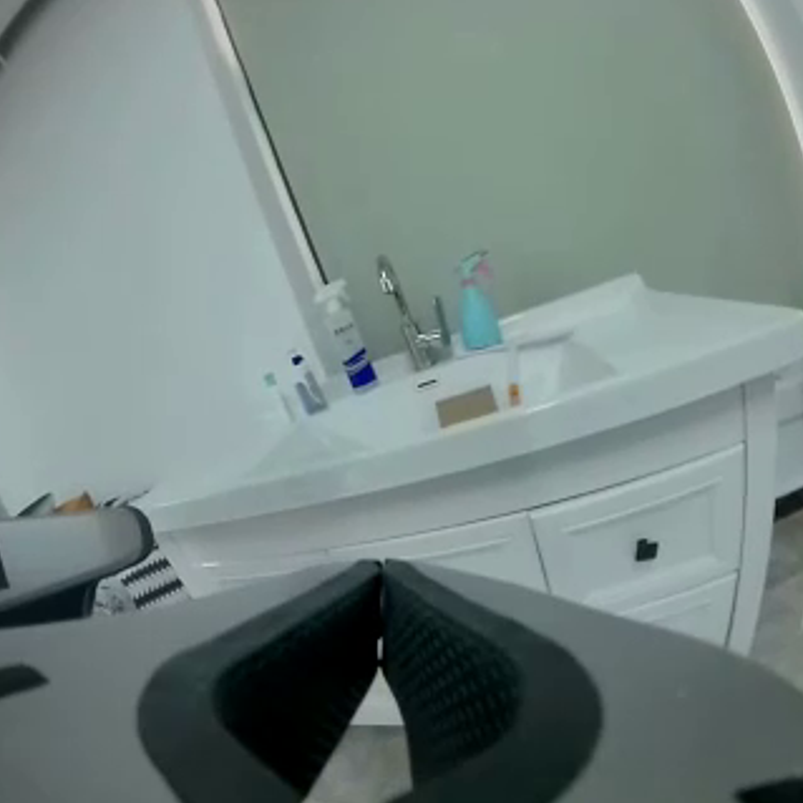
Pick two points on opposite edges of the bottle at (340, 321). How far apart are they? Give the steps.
True size ~ 24.8 cm
Edges: (328, 283), (363, 388)
Apparent size = sqrt((363 - 328)**2 + (388 - 283)**2) = 111 px
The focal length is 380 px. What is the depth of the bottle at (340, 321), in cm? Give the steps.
Depth = focal length * true size / apparent size = 380 * 24.8 / 111 = 84.9 cm
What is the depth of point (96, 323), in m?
1.12
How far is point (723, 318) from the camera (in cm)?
39.8
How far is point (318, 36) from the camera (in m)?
0.92
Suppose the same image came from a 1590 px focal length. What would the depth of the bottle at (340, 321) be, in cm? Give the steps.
Depth = focal length * true size / apparent size = 1590 * 24.8 / 111 = 355.2 cm
